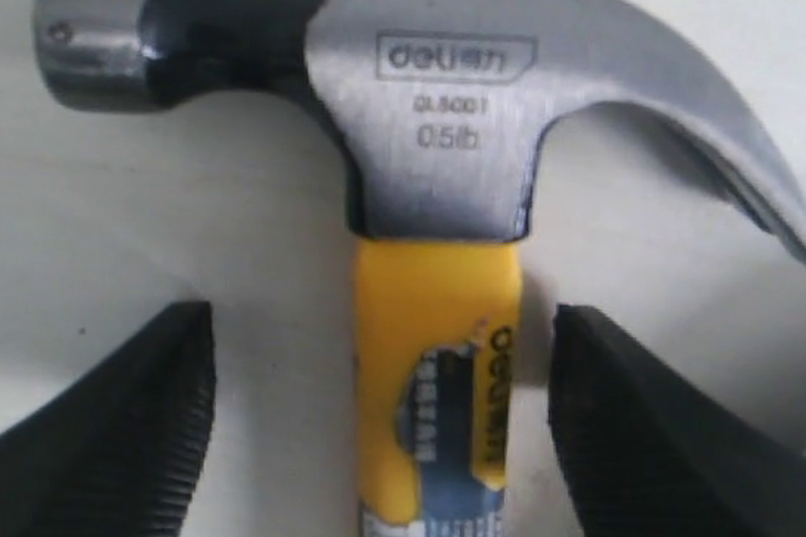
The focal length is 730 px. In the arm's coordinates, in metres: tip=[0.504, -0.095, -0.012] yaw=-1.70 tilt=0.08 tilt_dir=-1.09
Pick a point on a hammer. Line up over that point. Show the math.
Hammer: pixel (432, 159)
Where the gripper would land: (392, 356)
Error right in the image ≈ 0.004 m
Error up in the image ≈ 0.039 m
Image right, in the arm's axes = (cos(yaw), sin(yaw)) = (cos(-1.70), sin(-1.70)) = (-0.129, -0.992)
Image up, in the arm's axes = (-sin(yaw), cos(yaw)) = (0.992, -0.129)
Move = error right × image right + error up × image up = 0.004 × (-0.129, -0.992) + 0.039 × (0.992, -0.129) = (0.038, -0.009) m
Goal = tip + move = (0.504, -0.095) + (0.038, -0.009) = (0.542, -0.104) m
Distance to move = √(0.038² + (-0.009)²) = 0.039 m
Lined up already (within 0.02 m)? 0.039 ≥ 0.02, so no
